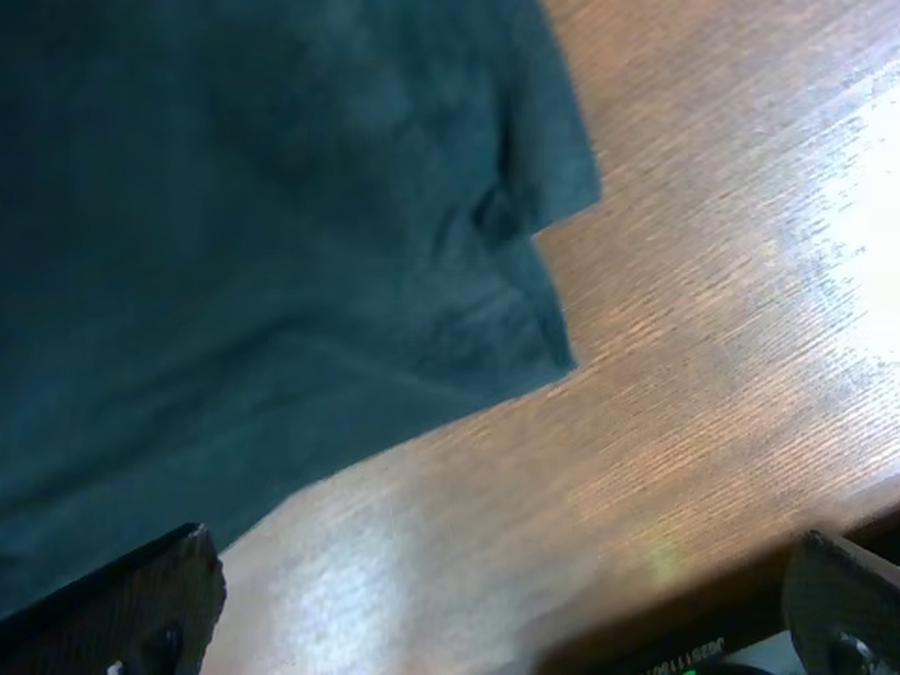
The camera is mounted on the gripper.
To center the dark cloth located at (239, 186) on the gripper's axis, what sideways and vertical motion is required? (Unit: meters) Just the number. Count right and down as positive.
(-0.097, -0.029)

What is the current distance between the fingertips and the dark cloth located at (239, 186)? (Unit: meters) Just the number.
0.181

